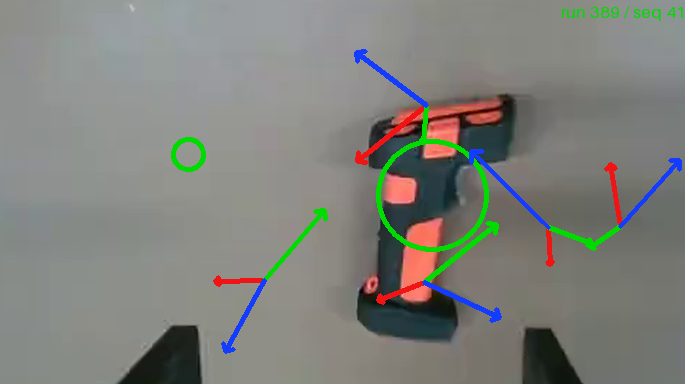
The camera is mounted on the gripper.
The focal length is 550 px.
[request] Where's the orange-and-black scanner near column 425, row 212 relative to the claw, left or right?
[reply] right
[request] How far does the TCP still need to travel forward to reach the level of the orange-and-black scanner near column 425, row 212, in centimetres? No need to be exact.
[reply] about 24cm
